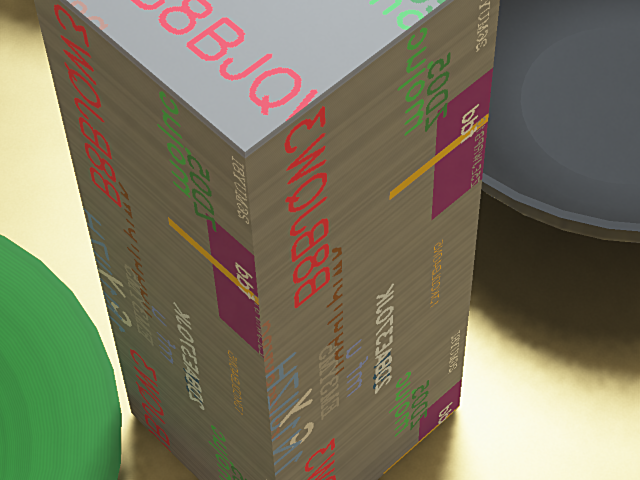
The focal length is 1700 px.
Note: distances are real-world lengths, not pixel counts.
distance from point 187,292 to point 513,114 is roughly 8.6 inches
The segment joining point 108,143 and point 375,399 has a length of 5.0 inches.
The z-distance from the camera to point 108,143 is 16.2 inches.
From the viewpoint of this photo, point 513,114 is 24.3 inches away.
